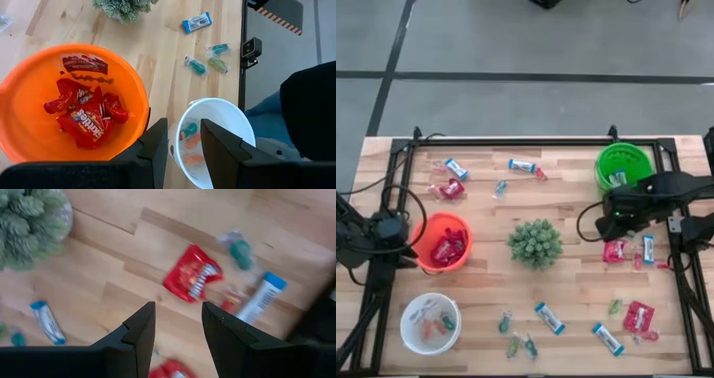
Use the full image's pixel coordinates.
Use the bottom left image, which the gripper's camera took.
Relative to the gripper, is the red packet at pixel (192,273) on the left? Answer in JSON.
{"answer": false}
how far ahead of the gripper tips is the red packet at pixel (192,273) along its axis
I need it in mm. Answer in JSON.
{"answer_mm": 143}
